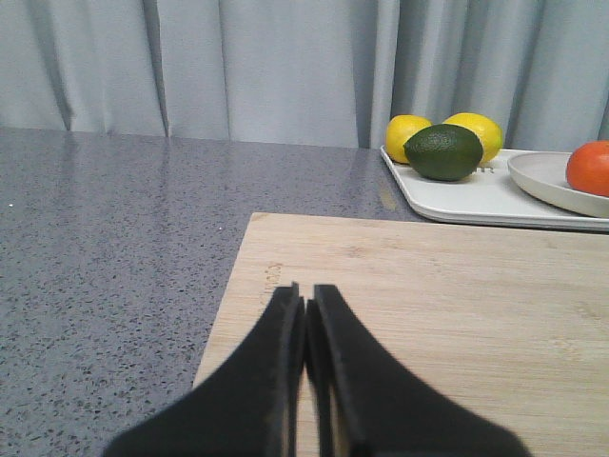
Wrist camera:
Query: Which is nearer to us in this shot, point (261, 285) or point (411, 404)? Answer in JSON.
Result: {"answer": "point (411, 404)"}
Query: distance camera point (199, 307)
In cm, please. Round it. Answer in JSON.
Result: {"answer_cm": 28}
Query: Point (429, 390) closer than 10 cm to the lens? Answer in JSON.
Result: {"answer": true}
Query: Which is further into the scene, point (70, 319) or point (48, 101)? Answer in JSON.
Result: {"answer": "point (48, 101)"}
